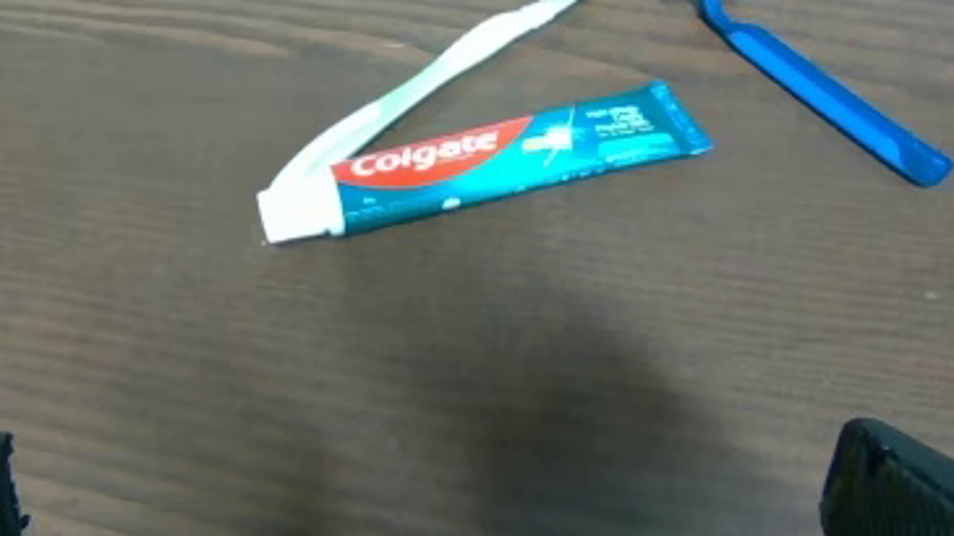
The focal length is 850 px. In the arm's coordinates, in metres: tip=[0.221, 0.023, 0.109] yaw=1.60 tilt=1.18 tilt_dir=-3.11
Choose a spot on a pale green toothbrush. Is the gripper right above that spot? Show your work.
Pale green toothbrush: pixel (463, 53)
Spot straight below the gripper: below the image
Gap right in the image ≈ 0.021 m
Gap up in the image ≈ 0.199 m
Image right, in the arm's axes = (cos(yaw), sin(yaw)) = (cos(1.60), sin(1.60)) = (-0.029, 1.000)
Image up, in the arm's axes = (-sin(yaw), cos(yaw)) = (-1.000, -0.029)
Move = gap right · image right + gap up · image up = 0.021 · (-0.029, 1.000) + 0.199 · (-1.000, -0.029) = (-0.200, 0.015) m
Target = tip + move = (0.221, 0.023) + (-0.200, 0.015) = (0.021, 0.038) m
Length of the move = √((-0.200)² + 0.015²) = 0.201 m
Lined up (within 0.02 m)? 0.201 ≥ 0.02, so no
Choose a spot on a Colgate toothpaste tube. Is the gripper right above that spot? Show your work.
Colgate toothpaste tube: pixel (490, 155)
Spot straight below the gripper: below the image
Gap right in the image ≈ 0.026 m
Gap up in the image ≈ 0.142 m
Image right, in the arm's axes = (cos(yaw), sin(yaw)) = (cos(1.60), sin(1.60)) = (-0.029, 1.000)
Image up, in the arm's axes = (-sin(yaw), cos(yaw)) = (-1.000, -0.029)
Move = gap right · image right + gap up · image up = 0.026 · (-0.029, 1.000) + 0.142 · (-1.000, -0.029) = (-0.143, 0.022) m
Target = tip + move = (0.221, 0.023) + (-0.143, 0.022) = (0.078, 0.045) m
Length of the move = √((-0.143)² + 0.022²) = 0.145 m
Lined up (within 0.02 m)? 0.145 ≥ 0.02, so no
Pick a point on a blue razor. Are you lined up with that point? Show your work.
Blue razor: pixel (814, 103)
Spot straight below the gripper: below the image
Gap right in the image ≈ 0.139 m
Gap up in the image ≈ 0.171 m
Image right, in the arm's axes = (cos(yaw), sin(yaw)) = (cos(1.60), sin(1.60)) = (-0.029, 1.000)
Image up, in the arm's axes = (-sin(yaw), cos(yaw)) = (-1.000, -0.029)
Move = gap right · image right + gap up · image up = 0.139 · (-0.029, 1.000) + 0.171 · (-1.000, -0.029) = (-0.175, 0.134) m
Target = tip + move = (0.221, 0.023) + (-0.175, 0.134) = (0.046, 0.157) m
Length of the move = √((-0.175)² + 0.134²) = 0.220 m
Lined up (within 0.02 m)? 0.220 ≥ 0.02, so no
